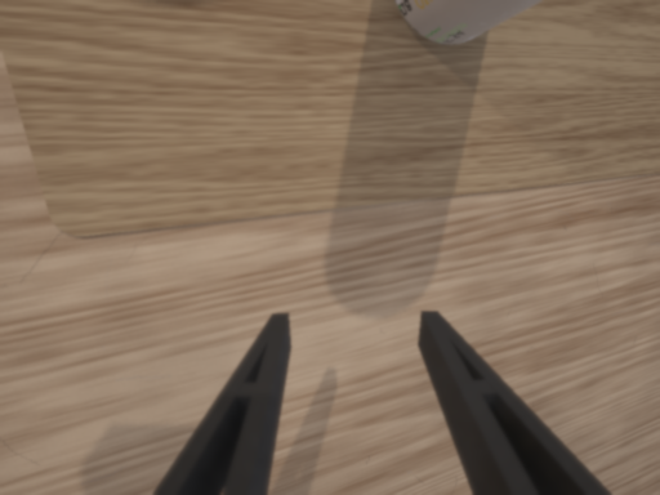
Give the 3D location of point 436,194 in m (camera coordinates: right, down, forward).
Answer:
(0.048, -0.024, 0.147)

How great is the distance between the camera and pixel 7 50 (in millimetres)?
95

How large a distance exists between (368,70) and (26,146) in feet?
0.392

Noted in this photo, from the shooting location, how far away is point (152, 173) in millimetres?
113

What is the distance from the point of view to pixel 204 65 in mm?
110

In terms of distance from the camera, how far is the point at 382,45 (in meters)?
0.126

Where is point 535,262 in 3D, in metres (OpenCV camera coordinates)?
(0.112, 0.008, 0.176)

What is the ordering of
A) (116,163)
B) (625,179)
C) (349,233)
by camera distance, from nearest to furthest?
1. (116,163)
2. (349,233)
3. (625,179)

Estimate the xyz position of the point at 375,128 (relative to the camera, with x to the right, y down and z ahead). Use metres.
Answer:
(0.019, -0.049, 0.132)

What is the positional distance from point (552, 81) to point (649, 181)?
0.316 feet

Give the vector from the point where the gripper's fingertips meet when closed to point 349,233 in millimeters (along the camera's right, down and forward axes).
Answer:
(2, -29, 51)

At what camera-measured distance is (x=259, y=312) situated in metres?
0.138

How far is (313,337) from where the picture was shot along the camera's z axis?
0.485 feet

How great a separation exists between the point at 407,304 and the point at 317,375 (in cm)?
5.5

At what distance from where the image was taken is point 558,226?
0.175m

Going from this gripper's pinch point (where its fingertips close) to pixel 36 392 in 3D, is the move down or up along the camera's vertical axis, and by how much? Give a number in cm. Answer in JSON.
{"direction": "down", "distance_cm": 3.1}

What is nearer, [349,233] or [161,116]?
[161,116]

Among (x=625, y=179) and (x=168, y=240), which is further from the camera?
(x=625, y=179)

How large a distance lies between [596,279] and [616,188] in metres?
0.053

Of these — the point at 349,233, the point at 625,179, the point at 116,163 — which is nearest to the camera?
the point at 116,163

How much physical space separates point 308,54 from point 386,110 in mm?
36

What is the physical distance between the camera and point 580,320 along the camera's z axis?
0.649 feet

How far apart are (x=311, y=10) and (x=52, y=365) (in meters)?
0.160

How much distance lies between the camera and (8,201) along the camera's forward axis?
0.343ft

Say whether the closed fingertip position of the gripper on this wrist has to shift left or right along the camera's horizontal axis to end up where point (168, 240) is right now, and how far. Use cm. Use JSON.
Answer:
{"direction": "left", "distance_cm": 6.7}

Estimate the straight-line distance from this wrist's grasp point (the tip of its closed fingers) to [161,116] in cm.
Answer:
9.5
